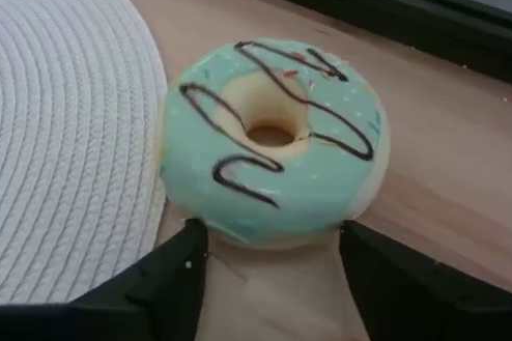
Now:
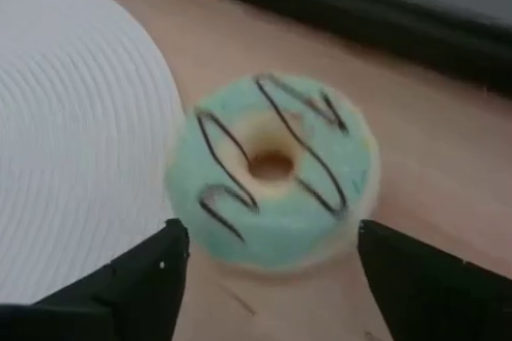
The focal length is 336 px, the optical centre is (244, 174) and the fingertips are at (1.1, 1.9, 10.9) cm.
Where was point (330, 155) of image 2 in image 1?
[338, 104]
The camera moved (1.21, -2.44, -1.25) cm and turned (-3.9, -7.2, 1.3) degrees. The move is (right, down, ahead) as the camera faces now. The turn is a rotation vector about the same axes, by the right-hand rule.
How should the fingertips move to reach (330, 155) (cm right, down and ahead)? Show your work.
Match in image 1: (338, 104)
Lens distortion: small
Corrected for the turn = (338, 104) rotated by (3.9, 7.2, -1.3) degrees = (386, 73)
Parallax in y = 73 - 155 = -82 px
Pixels from centre = 73 - 174 = -101 px
Depth = (focal length · move down - pixels from centre · move ahead) / parallax = (336 · (-2.44) - (-101) · (-1.25)) / (-82) = (-819.84 - 126.25) / (-82) = -946.09 / (-82) = 11.5 cm
Right of the camera = (x - centre x) · depth / focal length = (330 - 244) · 11.5 / 336 = 2.9 cm
Down from the camera = (y - centre y) · depth / focal length = (155 - 174) · 11.5 / 336 = -0.7 cm
From the fingertips = (right, down, depth) - fingertips = (2.9, -0.7, 11.5) - (1.1, 1.9, 10.9) = (1.8, -2.6, 0.6) cm
If I closed now, would that point be between the fingertips? no
